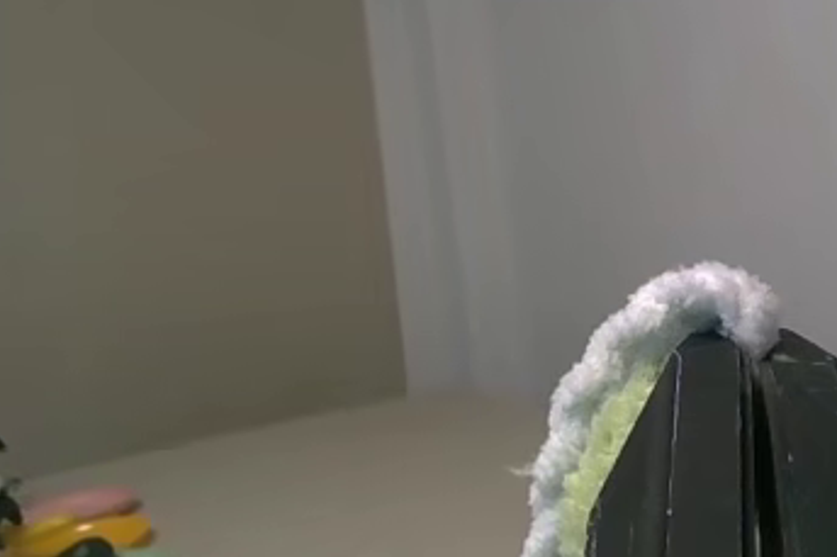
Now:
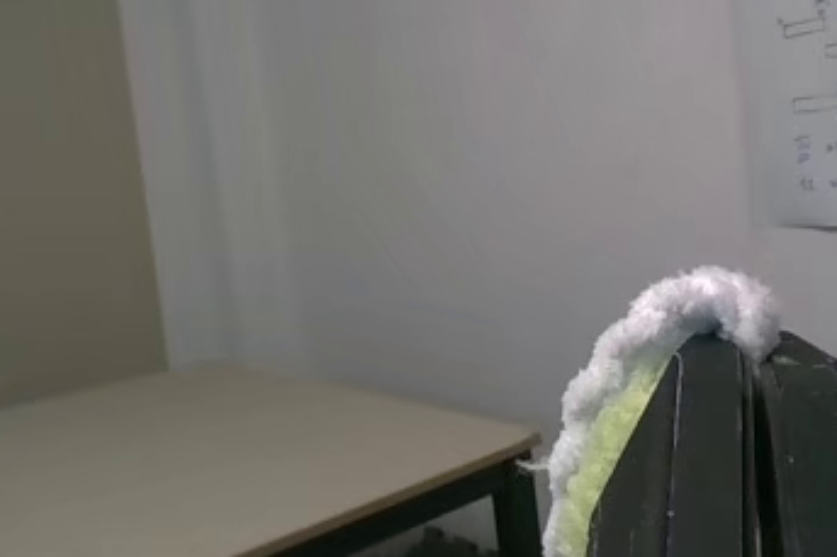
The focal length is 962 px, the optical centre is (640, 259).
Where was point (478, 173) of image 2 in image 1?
[701, 202]
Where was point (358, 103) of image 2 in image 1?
[584, 135]
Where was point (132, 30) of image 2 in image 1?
[380, 74]
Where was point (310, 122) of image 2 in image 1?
[538, 155]
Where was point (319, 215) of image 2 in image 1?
[546, 244]
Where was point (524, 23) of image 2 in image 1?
[749, 50]
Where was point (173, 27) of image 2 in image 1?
[415, 70]
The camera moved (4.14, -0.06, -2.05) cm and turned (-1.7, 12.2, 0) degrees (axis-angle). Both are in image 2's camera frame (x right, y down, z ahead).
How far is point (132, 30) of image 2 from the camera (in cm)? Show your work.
Same point in image 1: (380, 74)
Lens distortion: small
Corrected for the turn = (380, 74) rotated by (1.7, -12.2, 0) degrees = (140, 27)
Parallax in x = 140 - 132 = 8 px, too small to triangulate
Depth by eye ~ 235.2 cm
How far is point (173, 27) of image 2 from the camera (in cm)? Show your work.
Same point in image 1: (415, 70)
Lens distortion: small
Corrected for the turn = (415, 70) rotated by (1.7, -12.2, 0) degrees = (182, 24)
Parallax in x = 182 - 173 = 9 px, too small to triangulate
Depth by eye ~ 243.0 cm
